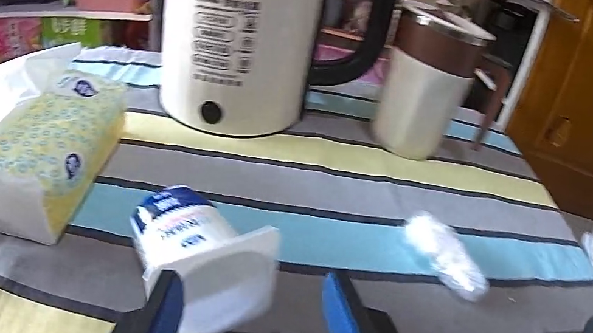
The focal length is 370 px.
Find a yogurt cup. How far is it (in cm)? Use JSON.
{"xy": [228, 270], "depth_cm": 15.9}
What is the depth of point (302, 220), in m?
0.253
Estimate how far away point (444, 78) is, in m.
0.279
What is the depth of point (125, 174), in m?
0.263
